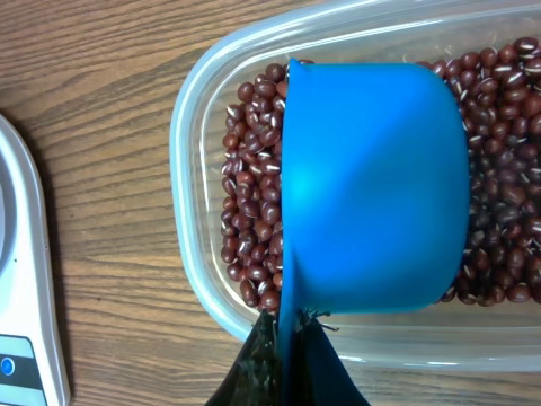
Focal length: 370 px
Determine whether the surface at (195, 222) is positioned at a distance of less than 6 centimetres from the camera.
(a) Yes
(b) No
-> b
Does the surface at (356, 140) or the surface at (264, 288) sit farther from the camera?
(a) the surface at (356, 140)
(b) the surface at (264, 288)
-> b
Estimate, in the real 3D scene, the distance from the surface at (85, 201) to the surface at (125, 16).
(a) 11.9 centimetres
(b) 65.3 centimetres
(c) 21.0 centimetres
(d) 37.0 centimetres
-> a
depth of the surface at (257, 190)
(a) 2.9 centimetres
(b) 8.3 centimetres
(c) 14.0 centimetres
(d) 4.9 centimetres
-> c
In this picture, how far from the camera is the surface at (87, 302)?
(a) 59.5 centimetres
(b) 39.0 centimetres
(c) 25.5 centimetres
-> c
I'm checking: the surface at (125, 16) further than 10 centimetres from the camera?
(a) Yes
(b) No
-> a
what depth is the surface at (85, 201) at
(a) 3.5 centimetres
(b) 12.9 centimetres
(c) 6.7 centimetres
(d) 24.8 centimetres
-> d
